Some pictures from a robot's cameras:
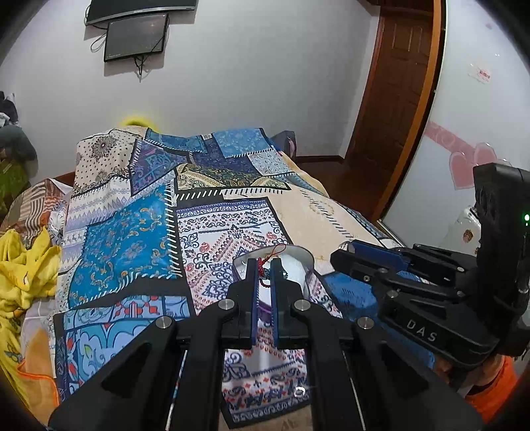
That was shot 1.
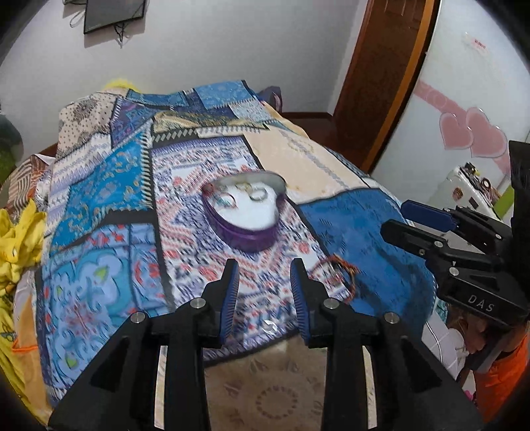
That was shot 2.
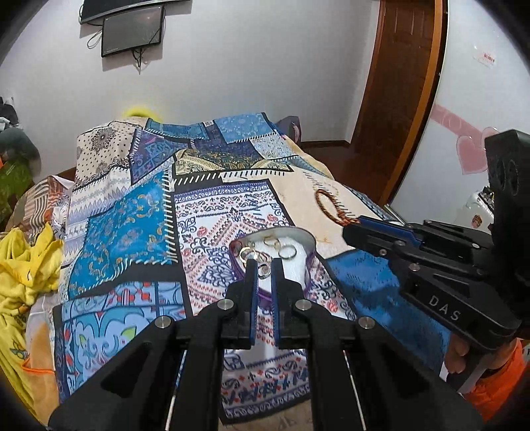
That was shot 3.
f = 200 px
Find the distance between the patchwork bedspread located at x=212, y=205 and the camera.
Somewhere near 0.307 meters.
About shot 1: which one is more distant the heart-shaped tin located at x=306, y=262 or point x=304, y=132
point x=304, y=132
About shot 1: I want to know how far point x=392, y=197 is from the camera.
About 1.138 meters from the camera.
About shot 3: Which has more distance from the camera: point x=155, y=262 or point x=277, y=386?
Point x=155, y=262 lies farther out.
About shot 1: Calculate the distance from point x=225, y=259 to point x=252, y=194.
Best guess: 0.148 meters.
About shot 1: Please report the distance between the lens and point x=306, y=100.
Its depth is about 1.603 meters.
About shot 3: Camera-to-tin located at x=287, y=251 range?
The depth is 0.237 meters.
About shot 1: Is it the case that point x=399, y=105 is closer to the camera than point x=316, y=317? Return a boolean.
False
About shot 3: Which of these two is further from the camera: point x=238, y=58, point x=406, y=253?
Point x=238, y=58 is more distant.
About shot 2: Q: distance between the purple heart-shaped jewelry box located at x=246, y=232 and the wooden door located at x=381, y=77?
It comes to 1.967 meters.
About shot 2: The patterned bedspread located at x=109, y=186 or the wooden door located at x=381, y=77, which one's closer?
Going with the patterned bedspread.
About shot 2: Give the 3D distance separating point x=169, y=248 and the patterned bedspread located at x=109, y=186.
Just about 0.151 meters.
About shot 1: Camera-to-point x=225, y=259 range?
0.283 meters, roughly.
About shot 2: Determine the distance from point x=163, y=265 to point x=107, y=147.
Straight line: 0.408 meters.
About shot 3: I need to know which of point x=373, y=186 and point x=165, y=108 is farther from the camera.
Point x=373, y=186 is the farther one.
